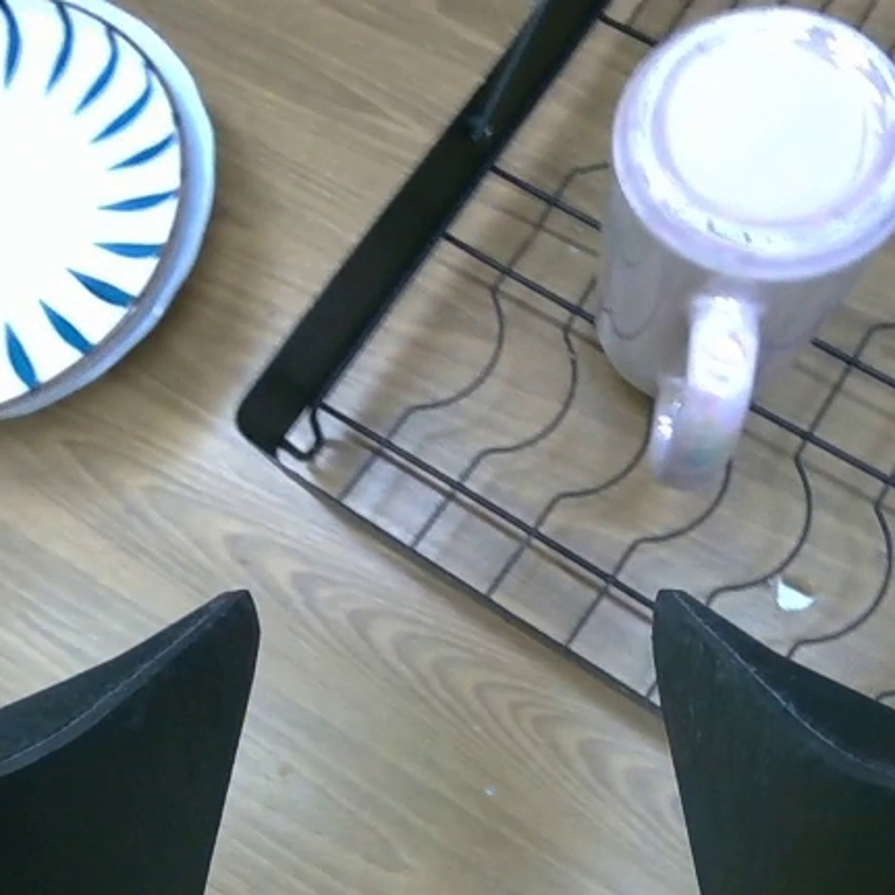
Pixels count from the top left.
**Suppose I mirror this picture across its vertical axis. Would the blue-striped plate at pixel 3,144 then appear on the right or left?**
Right.

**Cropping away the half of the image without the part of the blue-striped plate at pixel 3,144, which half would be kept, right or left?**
Left.

